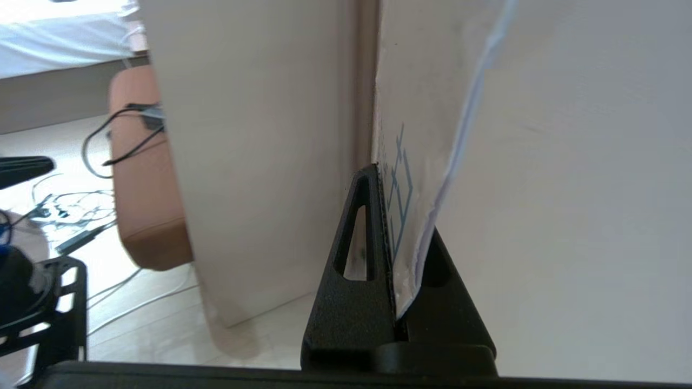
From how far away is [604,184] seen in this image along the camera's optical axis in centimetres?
20.7

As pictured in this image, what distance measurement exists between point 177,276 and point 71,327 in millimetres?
748

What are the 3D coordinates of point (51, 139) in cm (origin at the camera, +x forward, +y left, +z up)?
(167.6, 145.2, 27.6)

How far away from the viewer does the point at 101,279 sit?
1171 mm

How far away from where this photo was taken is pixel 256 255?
90.4cm

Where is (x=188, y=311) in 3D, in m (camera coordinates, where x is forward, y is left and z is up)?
(1.070, 0.495, -0.360)

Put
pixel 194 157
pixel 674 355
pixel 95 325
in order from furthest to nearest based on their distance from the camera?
pixel 95 325 → pixel 194 157 → pixel 674 355

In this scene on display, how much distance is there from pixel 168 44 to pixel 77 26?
138.1cm

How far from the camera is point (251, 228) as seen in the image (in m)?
0.843

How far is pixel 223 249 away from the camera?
2.765 ft

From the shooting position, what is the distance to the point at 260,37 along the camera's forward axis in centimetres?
60.3

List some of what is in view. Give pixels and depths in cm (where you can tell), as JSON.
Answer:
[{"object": "door", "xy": [568, 188], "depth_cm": 22.6}, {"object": "sign", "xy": [427, 162]}]

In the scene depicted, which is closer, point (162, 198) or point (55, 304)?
point (55, 304)

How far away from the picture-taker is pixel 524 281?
11.70 inches

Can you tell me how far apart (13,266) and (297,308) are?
0.732m

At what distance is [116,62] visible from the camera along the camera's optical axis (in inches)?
66.10

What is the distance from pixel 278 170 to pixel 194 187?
178 millimetres

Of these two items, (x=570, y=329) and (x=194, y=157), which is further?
(x=194, y=157)
